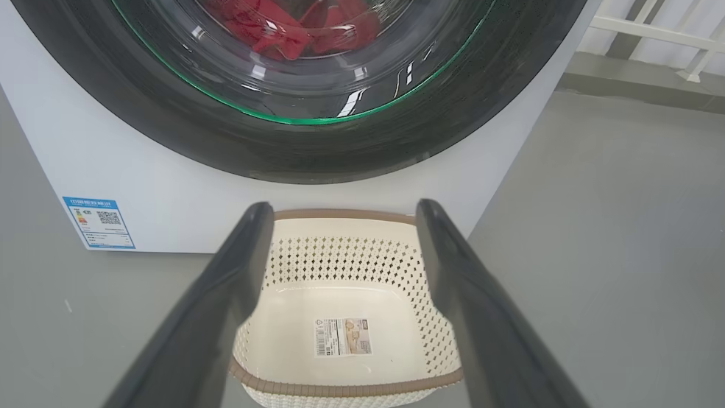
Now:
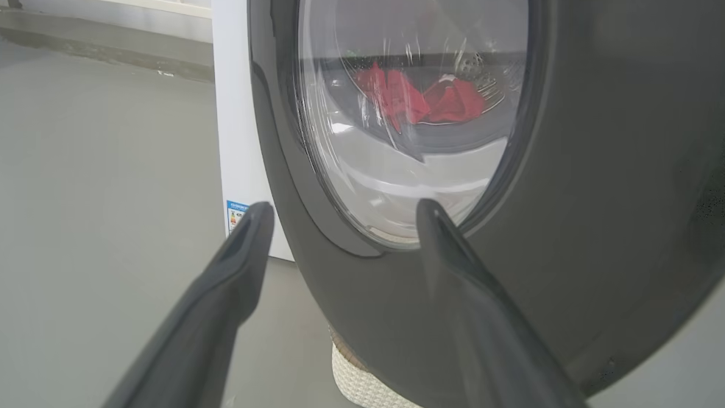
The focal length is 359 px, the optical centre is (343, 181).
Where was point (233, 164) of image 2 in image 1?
[56, 150]
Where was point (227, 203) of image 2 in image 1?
[66, 201]
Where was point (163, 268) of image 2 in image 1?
[10, 295]
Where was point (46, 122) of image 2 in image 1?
out of view
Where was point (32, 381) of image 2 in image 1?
out of view
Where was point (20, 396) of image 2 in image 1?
out of view
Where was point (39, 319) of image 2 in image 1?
out of view
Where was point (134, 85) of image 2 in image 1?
out of view
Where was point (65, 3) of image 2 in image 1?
out of view
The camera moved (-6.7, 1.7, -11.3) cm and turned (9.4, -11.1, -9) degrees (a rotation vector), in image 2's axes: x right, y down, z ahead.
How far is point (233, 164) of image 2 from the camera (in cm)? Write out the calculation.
In image 1: (56, 150)
Lens distortion: too large to triangulate
Estimated depth ≈ 57.9 cm
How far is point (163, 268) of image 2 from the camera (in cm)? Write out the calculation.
In image 1: (10, 295)
Lens distortion: too large to triangulate
Estimated depth ≈ 66.4 cm
